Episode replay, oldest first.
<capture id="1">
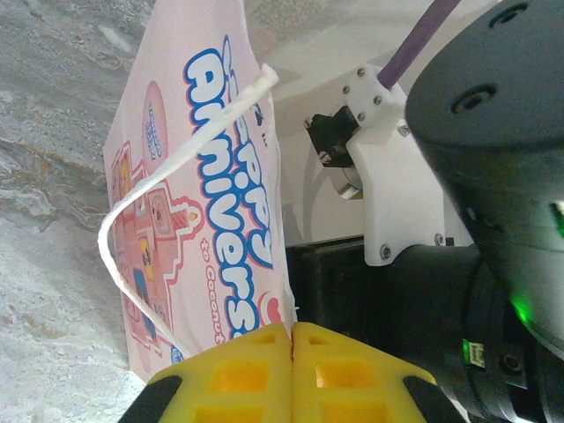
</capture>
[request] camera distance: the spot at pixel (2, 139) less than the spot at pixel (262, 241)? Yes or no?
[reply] no
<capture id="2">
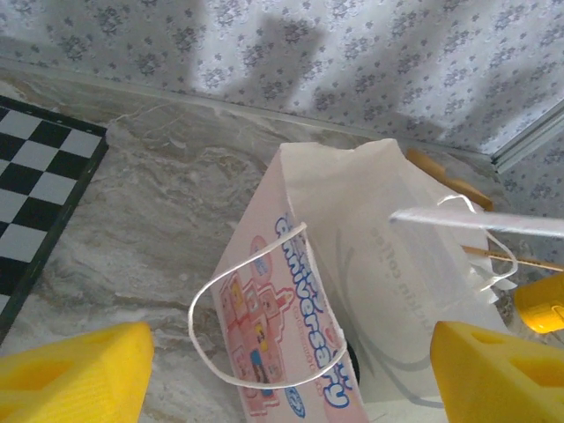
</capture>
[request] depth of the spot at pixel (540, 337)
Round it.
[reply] 64 cm.
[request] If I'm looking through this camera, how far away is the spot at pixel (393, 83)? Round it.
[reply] Depth: 70 cm.
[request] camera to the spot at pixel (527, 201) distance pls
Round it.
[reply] It's roughly 87 cm from the lens.
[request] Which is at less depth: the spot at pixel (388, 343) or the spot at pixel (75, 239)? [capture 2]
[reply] Should be the spot at pixel (388, 343).
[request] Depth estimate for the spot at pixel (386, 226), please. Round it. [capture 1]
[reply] Roughly 14 cm from the viewpoint.
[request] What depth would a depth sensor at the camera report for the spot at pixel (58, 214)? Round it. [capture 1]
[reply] Looks like 30 cm.
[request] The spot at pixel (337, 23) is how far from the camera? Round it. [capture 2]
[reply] Its depth is about 58 cm.
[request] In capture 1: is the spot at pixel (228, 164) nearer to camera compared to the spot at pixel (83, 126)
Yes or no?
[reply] yes
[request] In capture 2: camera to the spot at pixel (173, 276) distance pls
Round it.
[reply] Somewhere near 47 cm.
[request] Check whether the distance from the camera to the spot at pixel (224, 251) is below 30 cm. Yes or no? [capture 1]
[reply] yes
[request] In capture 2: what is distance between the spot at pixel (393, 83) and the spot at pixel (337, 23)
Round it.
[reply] That's roughly 19 cm.
